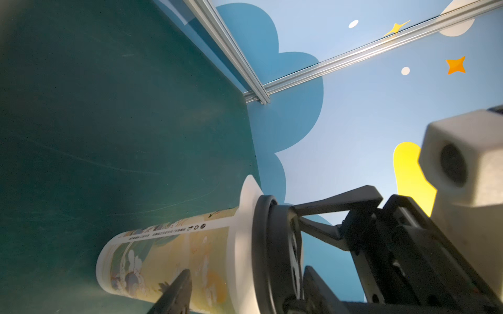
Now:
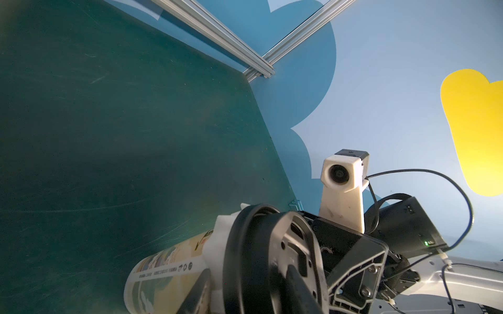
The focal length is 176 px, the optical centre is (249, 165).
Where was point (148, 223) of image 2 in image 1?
[142, 194]
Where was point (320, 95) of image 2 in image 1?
[304, 131]
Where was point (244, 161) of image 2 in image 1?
[231, 169]
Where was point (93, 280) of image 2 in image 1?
[84, 230]
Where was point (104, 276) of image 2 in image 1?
[94, 230]
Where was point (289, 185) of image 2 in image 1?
hidden
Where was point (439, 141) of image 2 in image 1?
[389, 192]
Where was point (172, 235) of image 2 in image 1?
[159, 212]
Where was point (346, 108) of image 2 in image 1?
[323, 147]
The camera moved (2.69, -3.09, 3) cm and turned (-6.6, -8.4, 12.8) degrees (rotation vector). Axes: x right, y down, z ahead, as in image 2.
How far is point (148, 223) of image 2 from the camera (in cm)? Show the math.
In image 1: (142, 194)
Lens distortion: small
Corrected for the turn = (142, 194) rotated by (6.6, 8.4, -12.8) degrees = (182, 191)
Shift in x = 182 - 148 = 34 px
Pixels from centre = 182 - 249 = -67 px
Depth = (focal length × move right - pixels from centre × move ahead) / shift = (176 × 2.69 - (-67) × 3) / 34 = (473.44 - (-201)) / 34 = 674.44 / 34 = 19.8 cm
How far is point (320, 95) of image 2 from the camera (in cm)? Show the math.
In image 1: (304, 131)
Lens distortion: small
Corrected for the turn = (304, 131) rotated by (6.6, 8.4, -12.8) degrees = (324, 91)
Shift in x = 324 - 320 = 4 px, too small to triangulate
Depth by eye ≈ 58.1 cm
